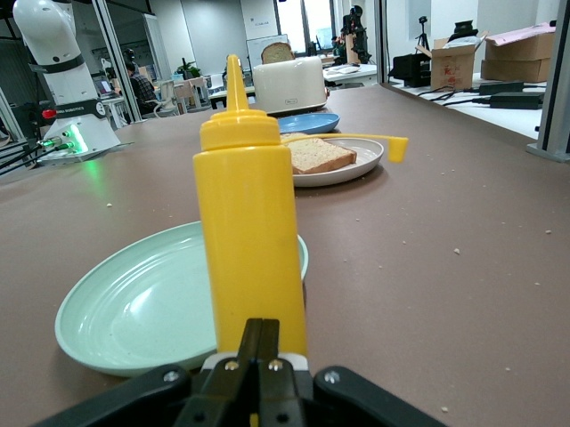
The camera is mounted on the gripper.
Where would the plate at pixel x=137, y=315 land, bottom or top, once the image is given a quarter-turn counterclockwise?

Bottom.

After a left-right mirror of this image, would the part of the plate at pixel x=137, y=315 sit in the left or right half?

Right.

